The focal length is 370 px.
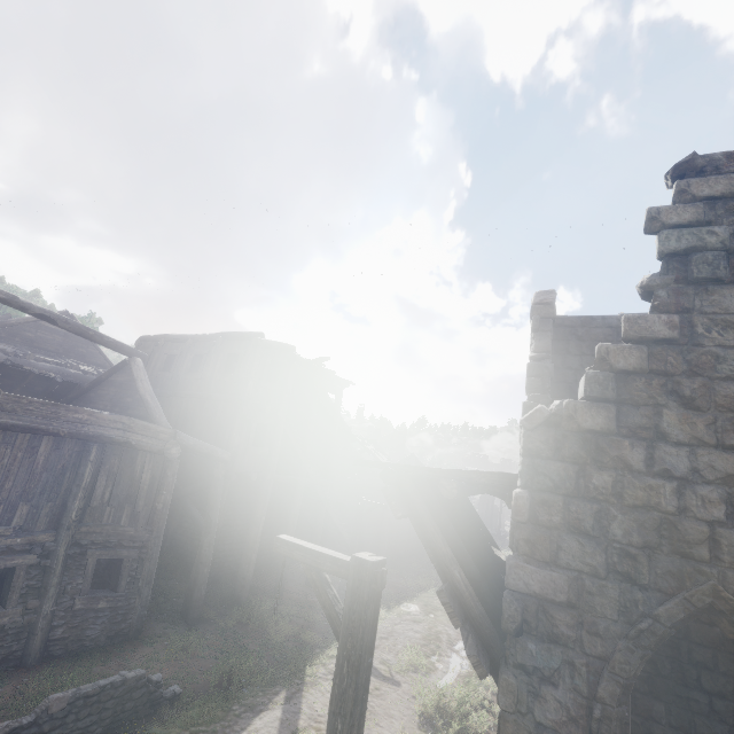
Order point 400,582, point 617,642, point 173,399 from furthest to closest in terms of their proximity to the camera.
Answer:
point 400,582 → point 173,399 → point 617,642

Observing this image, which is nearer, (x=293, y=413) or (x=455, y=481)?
(x=455, y=481)

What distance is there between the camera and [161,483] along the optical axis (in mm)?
11406

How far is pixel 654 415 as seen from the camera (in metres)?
4.51

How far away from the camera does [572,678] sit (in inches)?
162

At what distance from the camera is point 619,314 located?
32.9 ft

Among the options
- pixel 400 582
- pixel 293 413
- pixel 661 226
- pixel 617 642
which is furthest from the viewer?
pixel 400 582

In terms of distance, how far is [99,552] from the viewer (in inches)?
388

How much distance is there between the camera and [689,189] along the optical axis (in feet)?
16.5

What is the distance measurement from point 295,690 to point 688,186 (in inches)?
529

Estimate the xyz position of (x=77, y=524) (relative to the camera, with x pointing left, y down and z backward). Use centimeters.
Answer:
(751, 409, -952)

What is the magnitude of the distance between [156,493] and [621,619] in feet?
38.6

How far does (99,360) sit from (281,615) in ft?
74.3

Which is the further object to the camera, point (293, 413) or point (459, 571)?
point (293, 413)

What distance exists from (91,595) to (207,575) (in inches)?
141

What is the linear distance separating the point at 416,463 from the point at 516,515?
122ft

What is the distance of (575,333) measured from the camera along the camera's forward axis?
1034cm

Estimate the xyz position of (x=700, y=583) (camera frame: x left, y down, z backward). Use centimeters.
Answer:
(-357, 231, -393)

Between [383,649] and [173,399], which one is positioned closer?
[383,649]

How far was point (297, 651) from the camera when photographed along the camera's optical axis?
11.9m

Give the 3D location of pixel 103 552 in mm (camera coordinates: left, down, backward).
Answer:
(7138, 5023, -9953)

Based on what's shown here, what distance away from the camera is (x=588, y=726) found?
3.95 m

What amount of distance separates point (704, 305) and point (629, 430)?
1.86m
